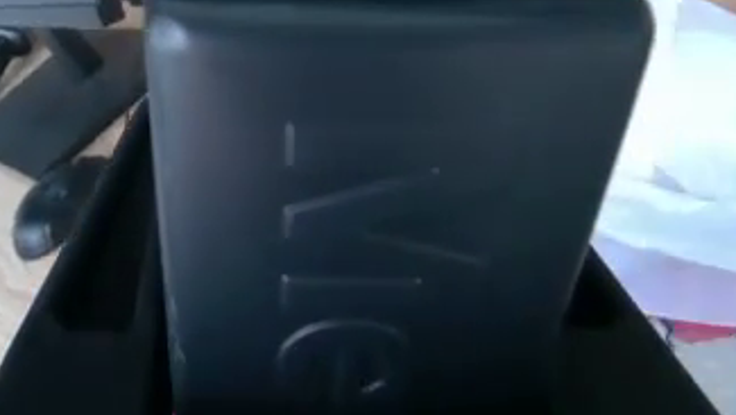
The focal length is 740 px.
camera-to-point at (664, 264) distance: 28 cm
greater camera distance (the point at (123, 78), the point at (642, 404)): the point at (123, 78)
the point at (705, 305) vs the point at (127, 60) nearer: the point at (705, 305)
